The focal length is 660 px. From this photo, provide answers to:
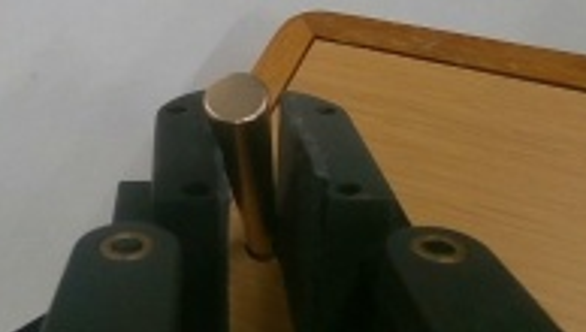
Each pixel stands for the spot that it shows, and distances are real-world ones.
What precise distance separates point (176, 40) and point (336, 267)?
0.308 feet

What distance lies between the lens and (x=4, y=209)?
0.123 m

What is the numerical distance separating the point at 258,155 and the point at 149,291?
37 mm

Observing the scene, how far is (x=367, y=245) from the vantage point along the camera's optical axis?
0.079 metres

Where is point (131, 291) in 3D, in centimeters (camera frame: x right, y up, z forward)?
(-1.6, -1.2, 6.4)

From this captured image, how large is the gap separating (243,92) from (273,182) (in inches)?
0.65

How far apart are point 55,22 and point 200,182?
85 mm

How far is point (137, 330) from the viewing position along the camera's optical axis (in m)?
0.059

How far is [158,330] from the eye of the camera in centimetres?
5.9

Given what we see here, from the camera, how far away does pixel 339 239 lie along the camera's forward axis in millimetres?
79

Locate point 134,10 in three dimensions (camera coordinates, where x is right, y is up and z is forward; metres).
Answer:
(-0.039, 0.038, 0.155)

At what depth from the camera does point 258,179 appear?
0.330ft

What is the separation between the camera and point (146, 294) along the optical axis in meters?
0.064

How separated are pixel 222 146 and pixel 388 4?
0.109m

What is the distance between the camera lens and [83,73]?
0.143m

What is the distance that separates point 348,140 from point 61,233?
0.066m

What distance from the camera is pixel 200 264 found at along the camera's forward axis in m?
0.077

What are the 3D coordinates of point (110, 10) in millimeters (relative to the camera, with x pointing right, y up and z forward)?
(-44, 37, 152)
